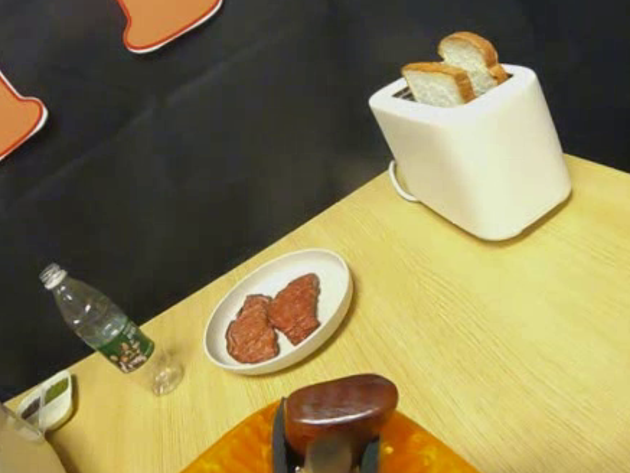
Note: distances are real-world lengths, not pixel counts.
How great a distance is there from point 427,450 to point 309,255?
488 mm

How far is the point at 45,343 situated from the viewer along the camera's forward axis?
2.539ft

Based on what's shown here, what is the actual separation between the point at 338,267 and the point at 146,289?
0.42 meters

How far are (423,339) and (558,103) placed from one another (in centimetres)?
64.6

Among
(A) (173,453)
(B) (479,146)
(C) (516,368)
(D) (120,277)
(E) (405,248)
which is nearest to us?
(C) (516,368)

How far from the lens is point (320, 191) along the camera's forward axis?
2.659ft

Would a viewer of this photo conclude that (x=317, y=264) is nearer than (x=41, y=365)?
Yes

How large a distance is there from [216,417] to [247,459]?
38.2 cm

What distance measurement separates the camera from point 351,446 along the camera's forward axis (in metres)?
0.11

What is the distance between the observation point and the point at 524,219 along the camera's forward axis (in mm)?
406

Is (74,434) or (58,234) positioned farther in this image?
(58,234)

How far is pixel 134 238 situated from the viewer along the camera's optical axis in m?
0.75

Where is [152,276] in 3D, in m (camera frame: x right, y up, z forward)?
(-0.290, -0.084, 0.786)

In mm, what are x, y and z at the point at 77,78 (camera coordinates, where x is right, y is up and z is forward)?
(-373, 271, 609)

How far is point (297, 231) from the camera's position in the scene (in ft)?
2.43

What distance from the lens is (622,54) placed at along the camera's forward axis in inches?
22.17

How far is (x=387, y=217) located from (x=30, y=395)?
29.19 inches

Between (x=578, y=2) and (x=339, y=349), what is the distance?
2.273 feet

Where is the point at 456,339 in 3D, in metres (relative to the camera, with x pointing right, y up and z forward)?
(0.120, -0.102, 0.373)

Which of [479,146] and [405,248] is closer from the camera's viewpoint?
[479,146]

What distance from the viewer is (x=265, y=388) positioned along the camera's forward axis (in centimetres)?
45.2

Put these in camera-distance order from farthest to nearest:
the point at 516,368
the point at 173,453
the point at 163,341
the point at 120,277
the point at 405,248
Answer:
1. the point at 120,277
2. the point at 163,341
3. the point at 405,248
4. the point at 173,453
5. the point at 516,368

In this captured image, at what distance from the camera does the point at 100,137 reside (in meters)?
0.66
